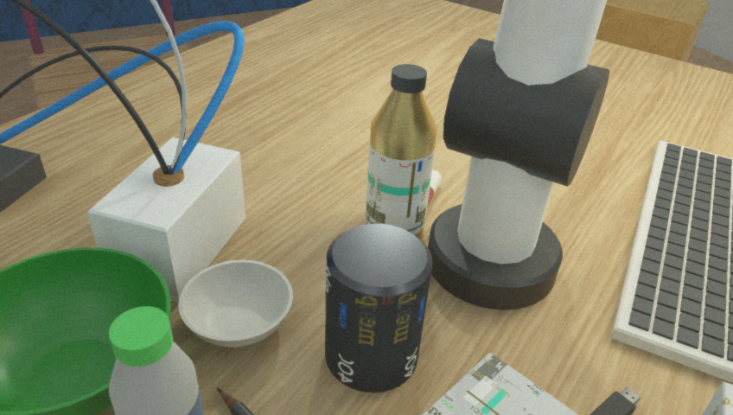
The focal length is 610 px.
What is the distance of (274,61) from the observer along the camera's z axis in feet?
3.059

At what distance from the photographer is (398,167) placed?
0.539 m

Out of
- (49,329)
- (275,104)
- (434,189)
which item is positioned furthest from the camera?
(275,104)

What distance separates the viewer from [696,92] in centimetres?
92.0

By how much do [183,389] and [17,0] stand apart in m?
0.332

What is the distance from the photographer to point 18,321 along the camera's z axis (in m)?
0.474

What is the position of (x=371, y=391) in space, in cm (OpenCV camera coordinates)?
(0.4, 13.7, 45.8)

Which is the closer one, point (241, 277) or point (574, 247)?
point (241, 277)

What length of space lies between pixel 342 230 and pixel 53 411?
1.025ft

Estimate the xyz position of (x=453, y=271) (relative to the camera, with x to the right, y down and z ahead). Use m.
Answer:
(0.075, 0.055, 0.532)

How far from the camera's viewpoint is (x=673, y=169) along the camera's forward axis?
70.8 cm

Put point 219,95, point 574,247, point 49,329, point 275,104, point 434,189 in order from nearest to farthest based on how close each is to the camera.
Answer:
point 49,329
point 219,95
point 574,247
point 434,189
point 275,104

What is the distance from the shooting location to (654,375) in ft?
1.607

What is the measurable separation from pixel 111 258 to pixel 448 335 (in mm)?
281

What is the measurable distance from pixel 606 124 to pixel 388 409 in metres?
0.548

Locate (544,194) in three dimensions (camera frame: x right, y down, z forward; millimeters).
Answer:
(146, -11, 502)

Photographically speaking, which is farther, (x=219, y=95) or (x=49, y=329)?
(x=219, y=95)

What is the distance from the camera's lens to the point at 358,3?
116.0cm

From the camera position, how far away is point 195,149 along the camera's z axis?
57.2cm

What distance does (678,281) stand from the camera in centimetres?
55.6

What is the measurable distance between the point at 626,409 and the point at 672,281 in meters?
0.157

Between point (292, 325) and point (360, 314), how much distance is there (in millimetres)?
120
